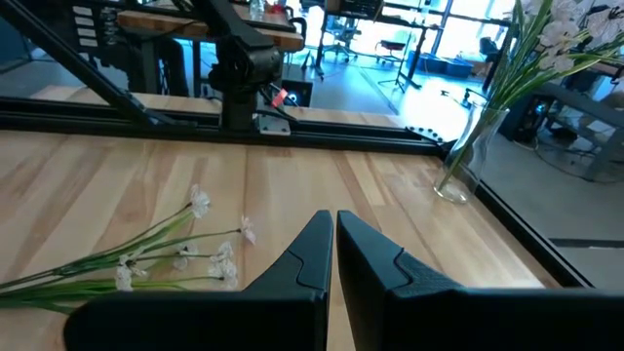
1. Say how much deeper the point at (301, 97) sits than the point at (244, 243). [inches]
71
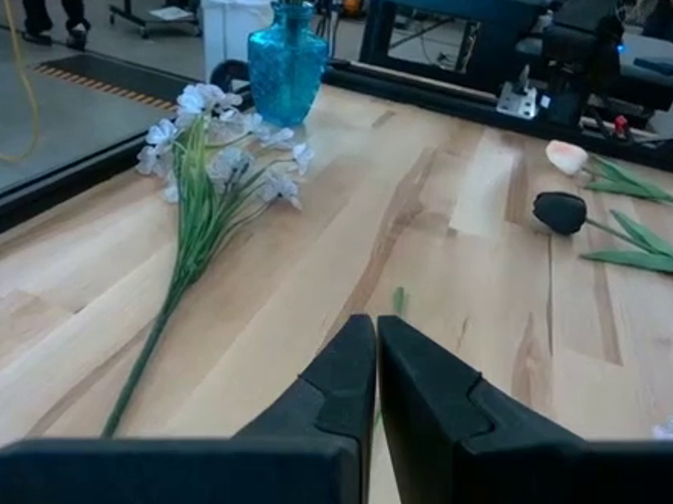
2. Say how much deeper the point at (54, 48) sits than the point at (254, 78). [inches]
118
